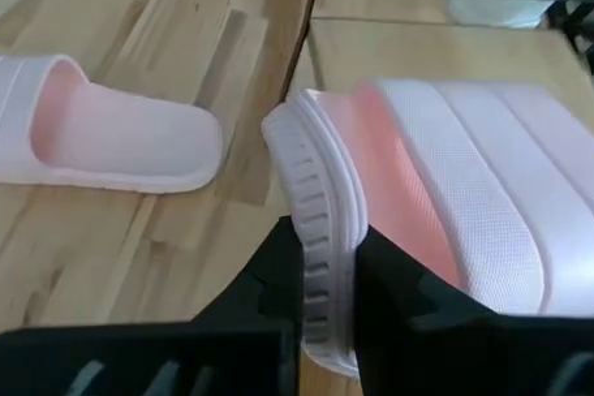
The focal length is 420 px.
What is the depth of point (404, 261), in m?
0.08
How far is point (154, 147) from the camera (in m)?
0.34
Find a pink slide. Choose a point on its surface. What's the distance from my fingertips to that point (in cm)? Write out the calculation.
Where the fingertips would meet: pixel (328, 237), depth ≈ 10.9 cm
Pink slide: pixel (8, 117), depth ≈ 29.6 cm
Ahead = object depth − fingertip depth = 29.6 − 10.9 = 18.7 cm
Right of the fingertips ≈ -20.7 cm
Down from the fingertips ≈ -5.2 cm
Total distance = √(ahead² + right² + down²) = √(18.7² + (-20.7)² + (-5.2)²) = 28.4 cm
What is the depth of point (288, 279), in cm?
7.2
